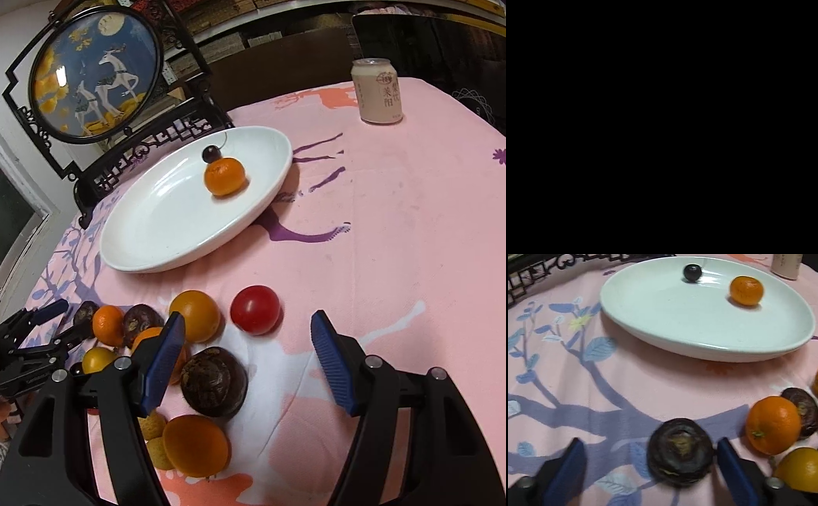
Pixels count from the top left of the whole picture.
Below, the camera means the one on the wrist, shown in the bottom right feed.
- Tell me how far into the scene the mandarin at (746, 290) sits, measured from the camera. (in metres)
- Somewhere near 0.227 metres.
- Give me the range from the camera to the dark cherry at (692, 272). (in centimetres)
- Around 27.9 centimetres.
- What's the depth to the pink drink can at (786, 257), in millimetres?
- Its depth is about 326 millimetres.
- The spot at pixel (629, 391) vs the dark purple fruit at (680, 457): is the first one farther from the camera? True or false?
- True.
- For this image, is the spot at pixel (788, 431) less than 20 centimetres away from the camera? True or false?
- True.
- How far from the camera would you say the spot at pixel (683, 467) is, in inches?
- Depth: 4.2 inches.
